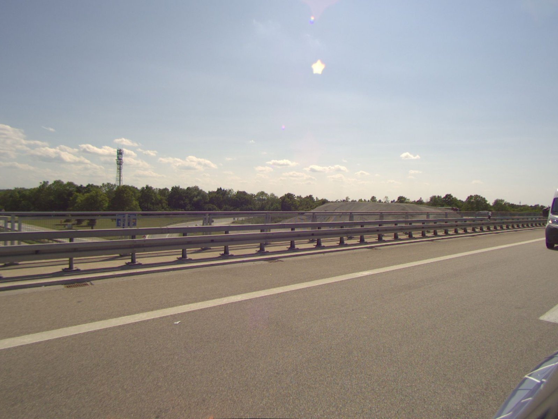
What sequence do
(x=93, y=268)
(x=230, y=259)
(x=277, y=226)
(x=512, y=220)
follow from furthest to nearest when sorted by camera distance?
1. (x=512, y=220)
2. (x=277, y=226)
3. (x=230, y=259)
4. (x=93, y=268)

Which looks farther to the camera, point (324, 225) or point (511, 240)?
point (511, 240)

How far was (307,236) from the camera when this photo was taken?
458 inches

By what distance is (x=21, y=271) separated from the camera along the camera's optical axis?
6.75m

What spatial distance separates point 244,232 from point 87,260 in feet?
16.0

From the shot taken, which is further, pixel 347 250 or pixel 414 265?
pixel 347 250

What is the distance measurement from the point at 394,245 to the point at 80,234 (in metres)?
11.1

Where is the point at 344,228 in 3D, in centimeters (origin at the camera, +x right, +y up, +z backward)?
(237, -68, -1288)

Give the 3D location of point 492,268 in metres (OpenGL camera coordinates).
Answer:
(5.34, -1.41, -9.05)

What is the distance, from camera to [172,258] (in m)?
8.86

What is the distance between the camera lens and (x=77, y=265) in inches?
295

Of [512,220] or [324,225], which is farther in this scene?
[512,220]

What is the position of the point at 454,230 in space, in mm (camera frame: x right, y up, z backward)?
(10500, -1185, -21500)

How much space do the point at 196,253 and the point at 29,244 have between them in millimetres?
3989

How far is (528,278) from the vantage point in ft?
25.7

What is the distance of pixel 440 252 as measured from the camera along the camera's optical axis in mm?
12126

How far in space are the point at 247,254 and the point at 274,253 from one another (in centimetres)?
85

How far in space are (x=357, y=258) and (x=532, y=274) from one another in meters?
4.10

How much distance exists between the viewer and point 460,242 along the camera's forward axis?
15.9m

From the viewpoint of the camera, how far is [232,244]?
378 inches

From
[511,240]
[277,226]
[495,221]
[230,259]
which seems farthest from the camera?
[495,221]

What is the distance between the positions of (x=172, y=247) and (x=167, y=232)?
404 mm

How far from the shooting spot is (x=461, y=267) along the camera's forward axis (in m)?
9.07
